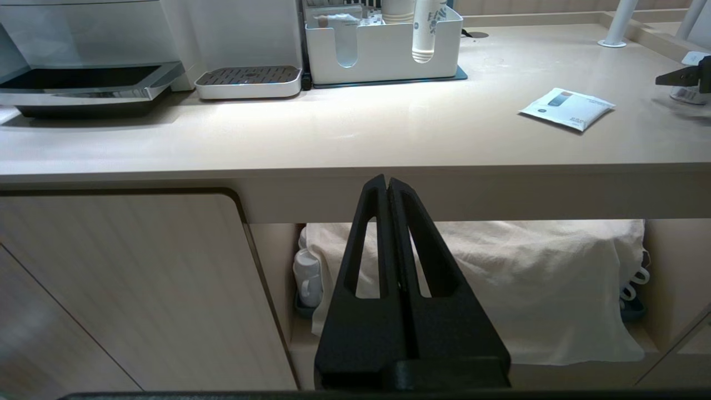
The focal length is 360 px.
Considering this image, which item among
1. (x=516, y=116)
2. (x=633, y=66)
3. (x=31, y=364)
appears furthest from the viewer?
(x=31, y=364)

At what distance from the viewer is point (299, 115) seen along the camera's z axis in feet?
1.961

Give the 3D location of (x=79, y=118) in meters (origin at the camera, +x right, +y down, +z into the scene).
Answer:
(-0.474, -0.149, 0.624)

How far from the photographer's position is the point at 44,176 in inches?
19.52

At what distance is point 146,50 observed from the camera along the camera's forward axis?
2.108 feet

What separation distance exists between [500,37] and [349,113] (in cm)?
54.9

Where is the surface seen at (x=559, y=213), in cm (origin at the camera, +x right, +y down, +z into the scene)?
(29.1, 1.2, 50.9)

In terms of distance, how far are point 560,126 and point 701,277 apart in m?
0.447

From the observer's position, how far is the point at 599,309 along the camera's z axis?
0.750 m

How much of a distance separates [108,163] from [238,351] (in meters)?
0.476

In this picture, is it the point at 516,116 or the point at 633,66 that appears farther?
the point at 633,66

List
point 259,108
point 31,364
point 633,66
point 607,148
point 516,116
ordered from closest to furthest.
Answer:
point 607,148 < point 516,116 < point 259,108 < point 633,66 < point 31,364

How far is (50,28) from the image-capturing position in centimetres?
61.8

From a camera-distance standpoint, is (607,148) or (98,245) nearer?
(607,148)

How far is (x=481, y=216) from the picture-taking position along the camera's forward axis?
51.7 cm

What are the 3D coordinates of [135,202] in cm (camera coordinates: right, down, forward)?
(-30.7, -0.3, 50.8)

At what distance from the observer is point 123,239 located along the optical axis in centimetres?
56.1

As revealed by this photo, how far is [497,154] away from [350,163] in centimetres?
19.6

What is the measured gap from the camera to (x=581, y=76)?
2.236 feet

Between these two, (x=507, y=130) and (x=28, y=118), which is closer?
(x=507, y=130)

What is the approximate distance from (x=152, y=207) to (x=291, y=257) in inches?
14.13

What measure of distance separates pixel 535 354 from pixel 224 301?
2.161ft

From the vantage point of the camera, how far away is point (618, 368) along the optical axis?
80.8cm
